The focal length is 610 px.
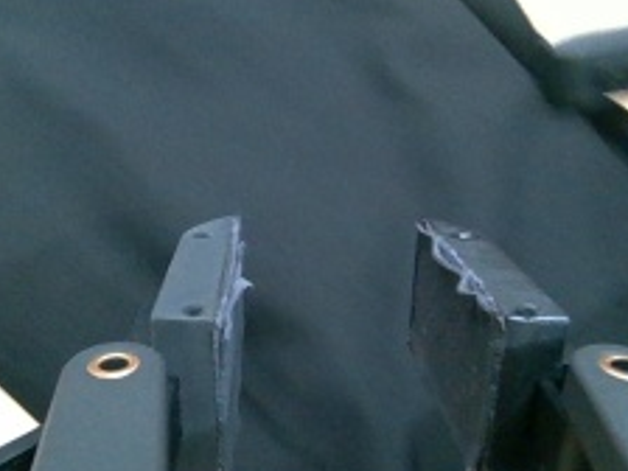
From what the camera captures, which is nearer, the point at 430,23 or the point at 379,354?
the point at 379,354

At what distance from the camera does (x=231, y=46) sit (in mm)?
206

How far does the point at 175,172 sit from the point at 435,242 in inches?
3.75

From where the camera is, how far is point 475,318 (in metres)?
0.086

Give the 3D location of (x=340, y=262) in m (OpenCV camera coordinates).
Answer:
(0.008, 0.008, 0.184)

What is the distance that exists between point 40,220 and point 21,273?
0.015m

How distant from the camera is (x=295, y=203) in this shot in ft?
0.619

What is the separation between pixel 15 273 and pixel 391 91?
144 mm

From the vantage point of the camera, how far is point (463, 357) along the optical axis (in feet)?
0.294

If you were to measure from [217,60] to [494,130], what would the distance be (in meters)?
0.109

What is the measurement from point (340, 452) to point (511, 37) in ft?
0.624

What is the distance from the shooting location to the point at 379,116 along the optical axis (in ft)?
0.722

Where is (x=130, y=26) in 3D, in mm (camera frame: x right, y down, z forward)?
(-59, -66, 192)

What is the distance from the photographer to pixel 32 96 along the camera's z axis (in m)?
0.165

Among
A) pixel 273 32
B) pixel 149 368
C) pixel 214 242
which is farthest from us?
pixel 273 32

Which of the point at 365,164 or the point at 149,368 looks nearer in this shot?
the point at 149,368

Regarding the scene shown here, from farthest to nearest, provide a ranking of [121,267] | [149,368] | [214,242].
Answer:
[121,267] > [214,242] > [149,368]

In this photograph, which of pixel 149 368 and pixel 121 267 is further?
pixel 121 267

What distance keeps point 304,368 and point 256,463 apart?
0.029 meters

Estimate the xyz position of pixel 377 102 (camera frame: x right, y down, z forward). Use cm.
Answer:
(2.2, -4.8, 22.3)

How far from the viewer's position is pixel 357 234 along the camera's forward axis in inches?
7.57

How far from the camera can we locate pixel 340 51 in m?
0.226

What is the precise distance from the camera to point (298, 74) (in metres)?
0.214
